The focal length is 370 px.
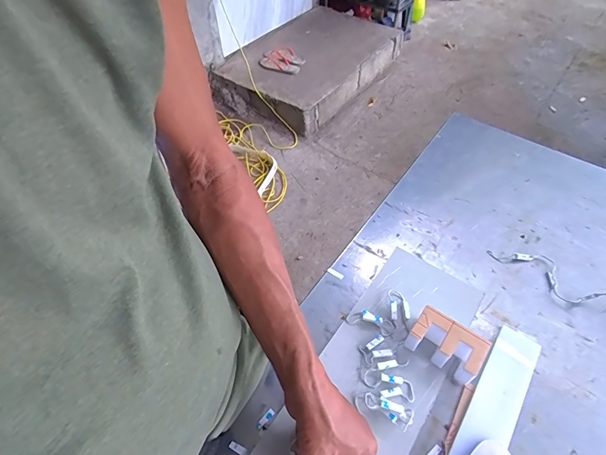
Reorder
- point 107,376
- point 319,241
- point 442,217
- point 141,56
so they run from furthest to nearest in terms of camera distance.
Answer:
point 319,241, point 442,217, point 107,376, point 141,56

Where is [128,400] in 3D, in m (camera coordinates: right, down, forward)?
(-0.107, 0.106, 0.228)

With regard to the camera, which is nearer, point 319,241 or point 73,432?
point 73,432

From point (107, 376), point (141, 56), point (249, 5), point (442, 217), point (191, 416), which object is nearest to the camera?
point (141, 56)

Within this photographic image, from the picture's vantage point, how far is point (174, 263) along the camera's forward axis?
277mm

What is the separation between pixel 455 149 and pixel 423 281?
12.50 inches

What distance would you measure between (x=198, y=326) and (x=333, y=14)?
2.498 metres

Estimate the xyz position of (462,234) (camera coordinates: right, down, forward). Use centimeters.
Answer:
(25.1, 1.2, 58.0)

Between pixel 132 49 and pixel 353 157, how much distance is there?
66.91 inches

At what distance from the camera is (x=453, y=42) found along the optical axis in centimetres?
243.7

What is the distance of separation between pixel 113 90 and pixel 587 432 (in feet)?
1.869

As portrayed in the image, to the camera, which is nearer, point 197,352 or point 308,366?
point 197,352

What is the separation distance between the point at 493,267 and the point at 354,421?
335 mm

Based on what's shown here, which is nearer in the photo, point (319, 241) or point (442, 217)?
point (442, 217)

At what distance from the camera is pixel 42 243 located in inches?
6.94

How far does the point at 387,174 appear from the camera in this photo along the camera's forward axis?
1750 mm

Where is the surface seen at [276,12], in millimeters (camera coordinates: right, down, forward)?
(-152, -1245, 2150)

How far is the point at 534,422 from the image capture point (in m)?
0.423

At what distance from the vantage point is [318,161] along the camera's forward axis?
71.52 inches

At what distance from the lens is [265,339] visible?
36.1 cm

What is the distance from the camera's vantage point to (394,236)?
0.586 meters

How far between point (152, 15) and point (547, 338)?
553mm

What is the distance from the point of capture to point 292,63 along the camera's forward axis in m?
2.007
